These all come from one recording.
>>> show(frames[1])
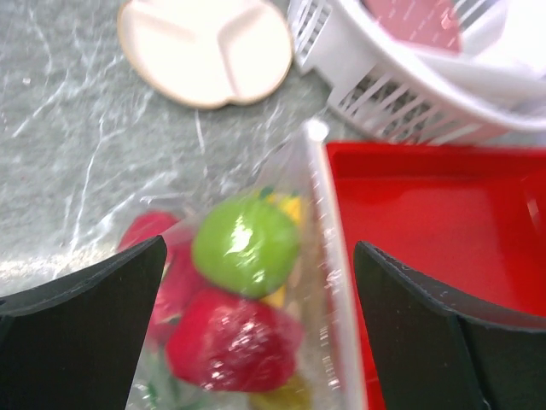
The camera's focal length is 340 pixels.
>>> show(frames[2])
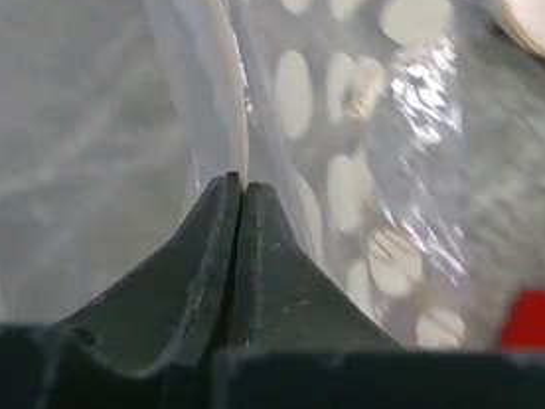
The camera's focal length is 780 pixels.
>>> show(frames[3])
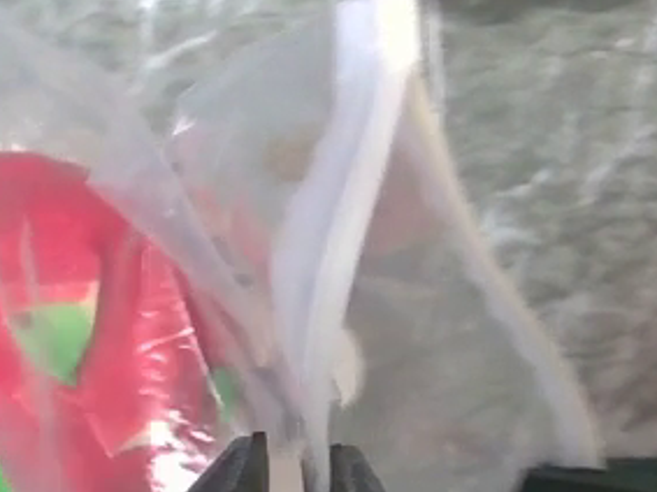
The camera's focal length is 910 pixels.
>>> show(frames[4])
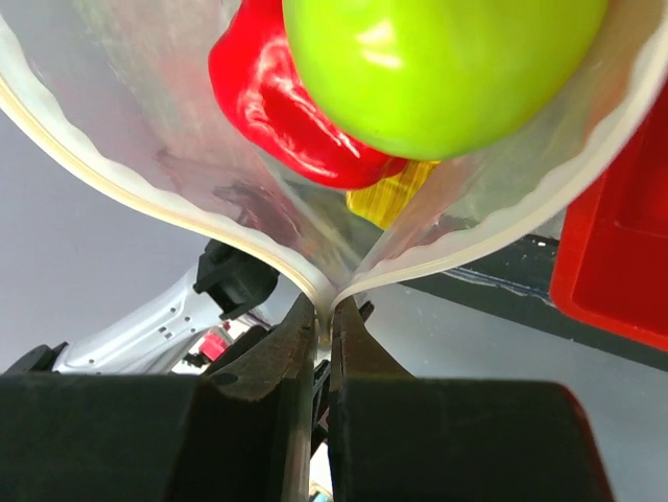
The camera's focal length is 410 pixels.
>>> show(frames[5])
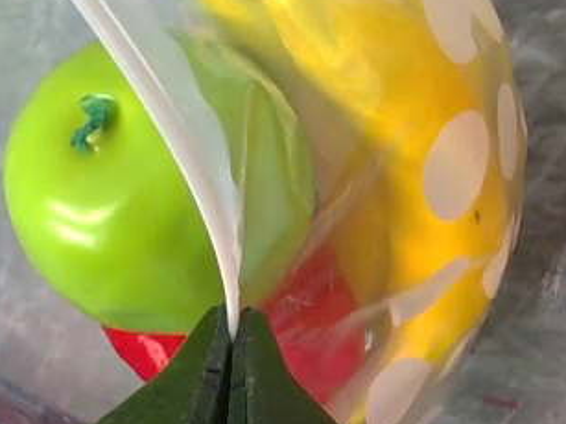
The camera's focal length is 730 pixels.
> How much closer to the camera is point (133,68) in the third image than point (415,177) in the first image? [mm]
136 mm
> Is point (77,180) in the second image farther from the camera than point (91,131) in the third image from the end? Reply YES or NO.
NO
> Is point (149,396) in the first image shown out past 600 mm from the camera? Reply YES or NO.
NO
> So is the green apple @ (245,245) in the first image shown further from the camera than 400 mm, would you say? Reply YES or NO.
NO
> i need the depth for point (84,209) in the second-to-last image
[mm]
616 mm
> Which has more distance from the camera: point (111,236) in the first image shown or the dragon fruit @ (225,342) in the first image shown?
Point (111,236) in the first image shown
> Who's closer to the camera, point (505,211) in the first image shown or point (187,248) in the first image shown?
Point (187,248) in the first image shown
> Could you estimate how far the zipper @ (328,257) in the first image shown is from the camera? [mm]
248 mm
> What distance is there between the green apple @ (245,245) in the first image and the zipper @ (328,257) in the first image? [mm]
63 mm
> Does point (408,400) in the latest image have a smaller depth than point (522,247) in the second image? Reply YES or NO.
YES
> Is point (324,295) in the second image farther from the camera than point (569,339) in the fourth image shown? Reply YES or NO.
NO
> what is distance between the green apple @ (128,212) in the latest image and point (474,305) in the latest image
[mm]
103 mm
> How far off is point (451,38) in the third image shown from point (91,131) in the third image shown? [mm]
141 mm
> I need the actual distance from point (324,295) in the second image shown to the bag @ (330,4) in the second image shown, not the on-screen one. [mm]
244 mm
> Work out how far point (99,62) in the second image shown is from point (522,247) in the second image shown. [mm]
261 mm
